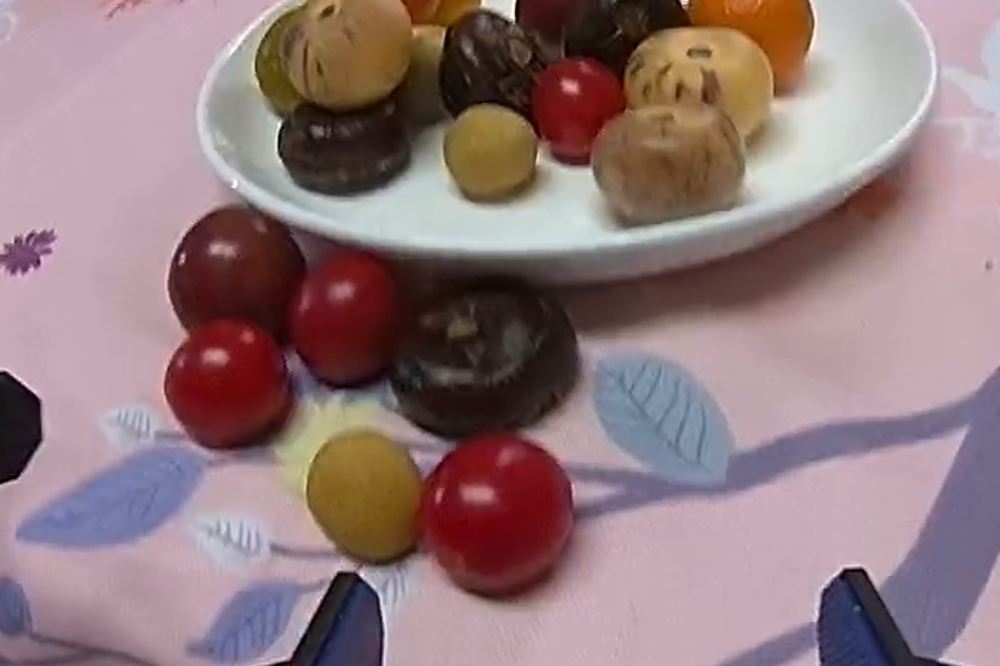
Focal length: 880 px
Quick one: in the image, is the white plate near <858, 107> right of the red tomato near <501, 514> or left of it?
right

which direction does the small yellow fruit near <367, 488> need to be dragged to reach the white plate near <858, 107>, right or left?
right

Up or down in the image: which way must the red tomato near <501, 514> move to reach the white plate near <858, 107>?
up

